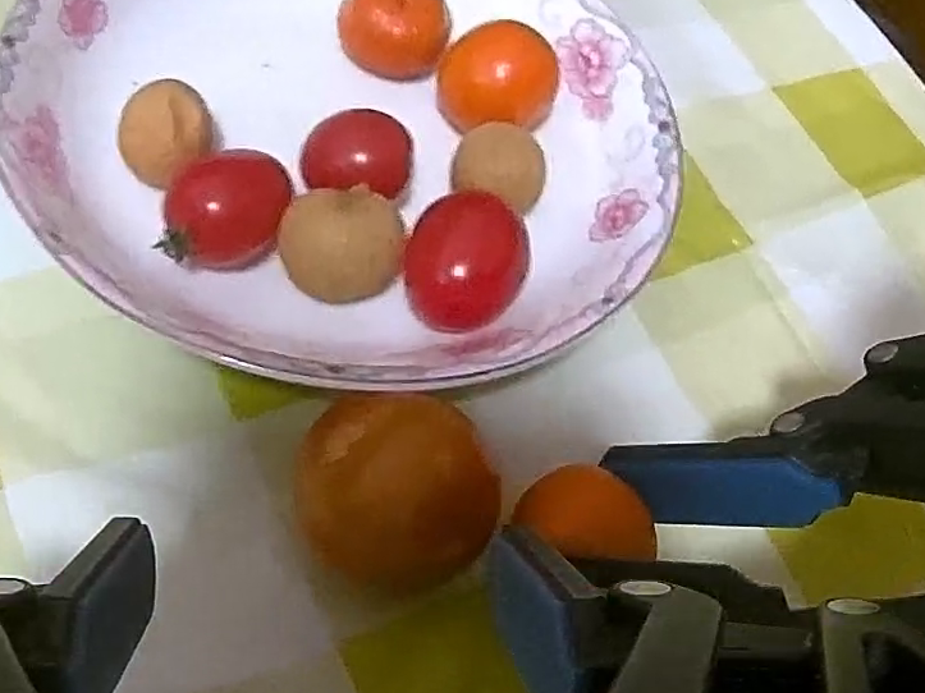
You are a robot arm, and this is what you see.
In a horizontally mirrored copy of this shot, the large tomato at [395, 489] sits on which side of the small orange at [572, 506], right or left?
Right
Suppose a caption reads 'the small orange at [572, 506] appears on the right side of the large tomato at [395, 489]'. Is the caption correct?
Yes
